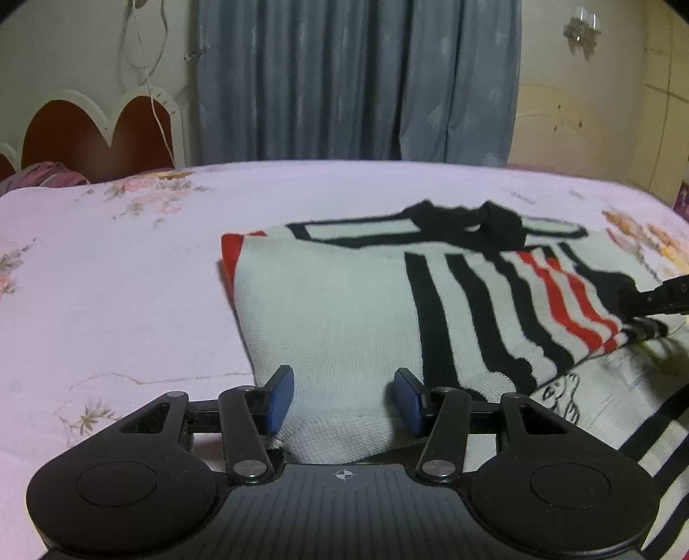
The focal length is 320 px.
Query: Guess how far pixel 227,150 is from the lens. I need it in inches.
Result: 50.3in
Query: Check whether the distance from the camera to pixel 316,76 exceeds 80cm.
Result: Yes
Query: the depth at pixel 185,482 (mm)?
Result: 52mm
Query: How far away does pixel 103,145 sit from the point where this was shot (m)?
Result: 1.084m
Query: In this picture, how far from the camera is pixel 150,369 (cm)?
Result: 15.1cm
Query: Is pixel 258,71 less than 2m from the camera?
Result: Yes
